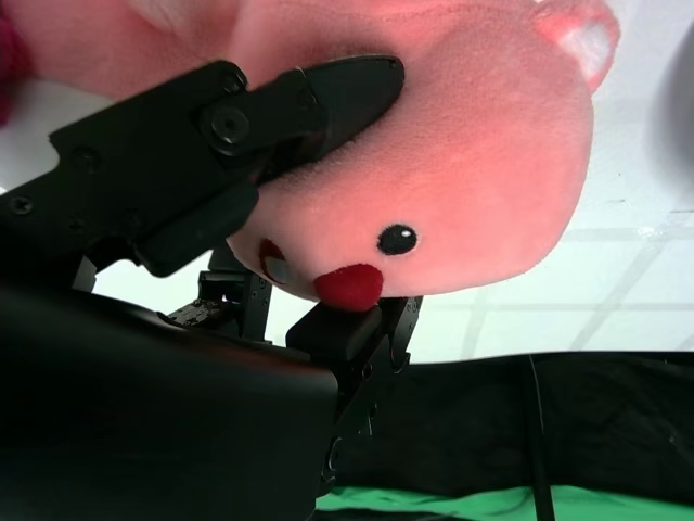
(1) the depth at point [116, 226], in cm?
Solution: 6.6 centimeters
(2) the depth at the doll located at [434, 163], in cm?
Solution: 9.3 centimeters
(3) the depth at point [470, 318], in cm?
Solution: 34.7 centimeters
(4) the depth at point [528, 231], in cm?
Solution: 10.5 centimeters
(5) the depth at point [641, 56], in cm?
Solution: 16.1 centimeters
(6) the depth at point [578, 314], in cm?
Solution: 33.0 centimeters
